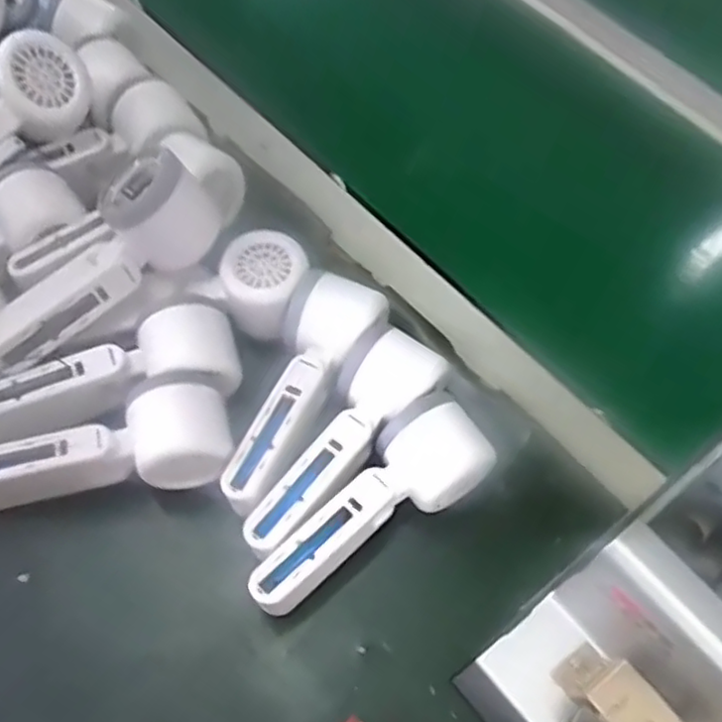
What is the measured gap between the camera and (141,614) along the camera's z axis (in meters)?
0.381

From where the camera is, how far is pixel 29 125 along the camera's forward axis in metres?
0.493

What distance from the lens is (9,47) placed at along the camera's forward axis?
0.474m

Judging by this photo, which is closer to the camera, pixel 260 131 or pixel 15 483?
pixel 15 483

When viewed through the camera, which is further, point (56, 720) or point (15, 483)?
point (15, 483)

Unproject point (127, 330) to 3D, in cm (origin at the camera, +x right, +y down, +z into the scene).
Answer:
(-14.8, -1.5, 45.1)

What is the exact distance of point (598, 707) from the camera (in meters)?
0.271

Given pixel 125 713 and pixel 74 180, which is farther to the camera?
pixel 74 180

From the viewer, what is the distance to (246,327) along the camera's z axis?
0.467 m

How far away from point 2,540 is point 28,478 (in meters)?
0.047

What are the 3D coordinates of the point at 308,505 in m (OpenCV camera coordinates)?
(-0.030, 0.084, 0.383)

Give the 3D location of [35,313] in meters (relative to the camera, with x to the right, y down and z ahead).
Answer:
(-0.193, -0.024, 0.424)

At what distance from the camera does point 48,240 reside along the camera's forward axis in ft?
1.527

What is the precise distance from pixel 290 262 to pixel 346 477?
5.80 inches

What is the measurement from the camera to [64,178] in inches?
20.19

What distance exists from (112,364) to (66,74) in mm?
198

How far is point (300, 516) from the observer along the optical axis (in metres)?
0.379

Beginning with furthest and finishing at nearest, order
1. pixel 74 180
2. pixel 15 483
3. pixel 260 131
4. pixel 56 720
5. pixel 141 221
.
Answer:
1. pixel 260 131
2. pixel 74 180
3. pixel 141 221
4. pixel 15 483
5. pixel 56 720

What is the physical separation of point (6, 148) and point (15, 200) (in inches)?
1.39

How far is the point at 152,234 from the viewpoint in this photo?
1.464 feet

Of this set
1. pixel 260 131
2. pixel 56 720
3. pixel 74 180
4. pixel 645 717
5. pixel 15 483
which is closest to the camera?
pixel 645 717

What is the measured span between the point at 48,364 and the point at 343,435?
0.602ft

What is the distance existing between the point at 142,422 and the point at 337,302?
14.0 cm
